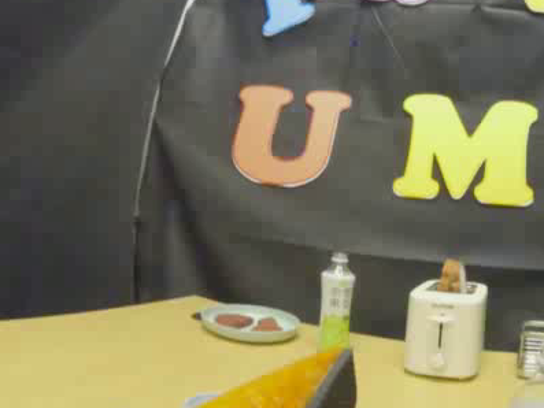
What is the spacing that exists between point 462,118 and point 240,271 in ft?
2.36

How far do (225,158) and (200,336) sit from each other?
1.912ft

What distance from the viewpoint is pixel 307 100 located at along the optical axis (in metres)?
1.15

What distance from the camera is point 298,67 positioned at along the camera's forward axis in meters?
1.18

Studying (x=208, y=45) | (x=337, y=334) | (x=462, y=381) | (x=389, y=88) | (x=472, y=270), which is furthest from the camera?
(x=208, y=45)

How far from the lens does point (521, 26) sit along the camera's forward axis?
905 millimetres

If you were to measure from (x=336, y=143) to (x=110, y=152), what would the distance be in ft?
2.22

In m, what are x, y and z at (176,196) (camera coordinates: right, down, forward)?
(-0.288, -0.020, 1.278)

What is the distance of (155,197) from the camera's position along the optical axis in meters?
1.31

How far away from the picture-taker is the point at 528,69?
0.89m

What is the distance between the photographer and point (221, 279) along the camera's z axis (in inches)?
47.02

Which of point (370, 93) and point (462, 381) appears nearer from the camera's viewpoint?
point (462, 381)

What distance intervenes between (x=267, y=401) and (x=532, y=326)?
818mm

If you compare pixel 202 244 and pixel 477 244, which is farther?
pixel 202 244

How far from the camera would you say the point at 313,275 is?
1.07m

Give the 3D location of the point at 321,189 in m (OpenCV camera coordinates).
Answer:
(0.123, -0.041, 1.092)

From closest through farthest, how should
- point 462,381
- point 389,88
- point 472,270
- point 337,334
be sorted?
1. point 462,381
2. point 337,334
3. point 472,270
4. point 389,88

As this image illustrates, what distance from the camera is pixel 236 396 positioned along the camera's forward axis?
0.12 meters

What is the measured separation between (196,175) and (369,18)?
0.69m

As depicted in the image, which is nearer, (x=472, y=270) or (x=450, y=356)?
(x=450, y=356)

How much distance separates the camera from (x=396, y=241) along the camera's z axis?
995 mm

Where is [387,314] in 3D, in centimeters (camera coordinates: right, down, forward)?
(25.2, 29.7, 98.2)

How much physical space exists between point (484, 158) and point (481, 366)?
0.55m
